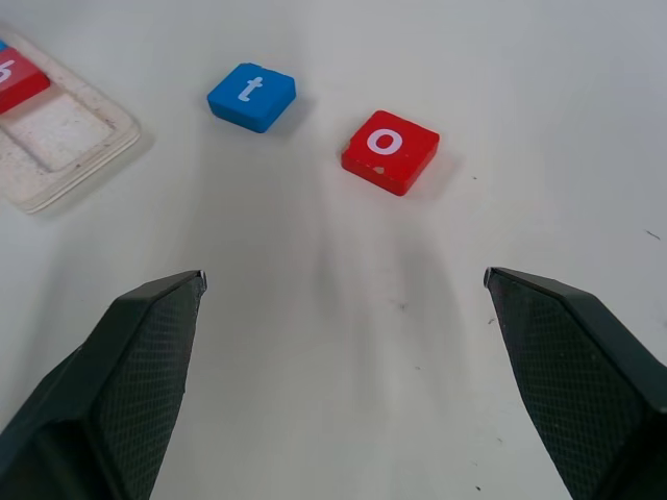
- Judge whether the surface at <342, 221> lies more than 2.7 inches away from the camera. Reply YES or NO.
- YES
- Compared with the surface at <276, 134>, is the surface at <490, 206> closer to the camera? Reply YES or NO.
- YES
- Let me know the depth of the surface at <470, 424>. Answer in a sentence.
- The surface at <470, 424> sits about 4.8 inches away.
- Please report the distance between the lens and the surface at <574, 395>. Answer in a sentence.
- It's about 2.7 inches away.
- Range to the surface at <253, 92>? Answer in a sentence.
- That's 7.7 inches.
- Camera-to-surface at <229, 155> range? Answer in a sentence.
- The camera is 7.5 inches from the surface at <229, 155>.
